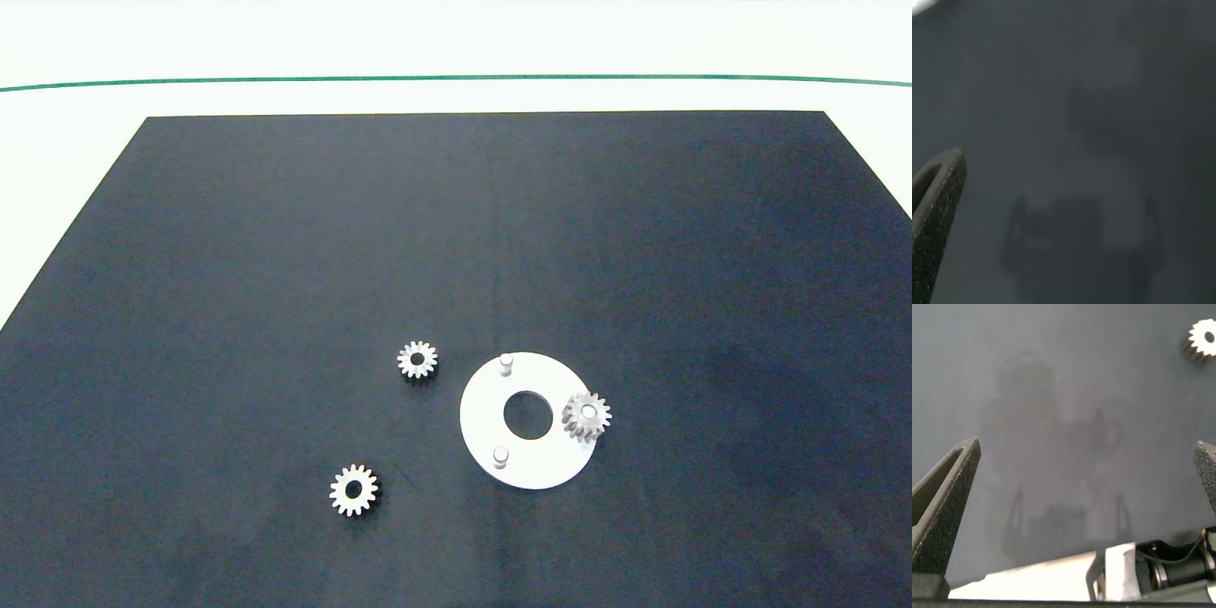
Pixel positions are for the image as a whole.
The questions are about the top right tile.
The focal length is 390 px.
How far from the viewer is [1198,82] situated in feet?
1.066

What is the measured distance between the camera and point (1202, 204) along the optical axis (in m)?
0.320

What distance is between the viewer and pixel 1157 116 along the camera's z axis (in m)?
0.324

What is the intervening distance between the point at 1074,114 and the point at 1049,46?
2.38 inches

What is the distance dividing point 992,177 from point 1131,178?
0.116 m

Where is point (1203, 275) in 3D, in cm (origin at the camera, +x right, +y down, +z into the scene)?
(11.8, 10.5, 31.8)

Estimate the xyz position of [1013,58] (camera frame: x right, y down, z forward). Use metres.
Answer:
(-0.041, -0.077, 0.330)

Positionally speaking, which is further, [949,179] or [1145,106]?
[1145,106]

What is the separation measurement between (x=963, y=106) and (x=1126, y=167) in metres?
0.144

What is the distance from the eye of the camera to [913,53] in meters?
0.333

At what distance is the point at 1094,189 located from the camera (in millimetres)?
323

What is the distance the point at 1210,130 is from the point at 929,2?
25.6 centimetres

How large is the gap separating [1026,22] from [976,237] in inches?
7.21

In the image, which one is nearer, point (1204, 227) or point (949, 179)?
point (949, 179)

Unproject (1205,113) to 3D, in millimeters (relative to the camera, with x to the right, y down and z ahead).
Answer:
(119, -32, 324)

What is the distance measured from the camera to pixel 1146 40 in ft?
1.076

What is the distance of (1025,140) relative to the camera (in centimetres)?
32.6

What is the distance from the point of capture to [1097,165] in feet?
1.063

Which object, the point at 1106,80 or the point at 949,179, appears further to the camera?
the point at 1106,80

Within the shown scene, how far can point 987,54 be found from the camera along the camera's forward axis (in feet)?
1.085

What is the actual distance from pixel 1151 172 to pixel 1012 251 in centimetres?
13.4
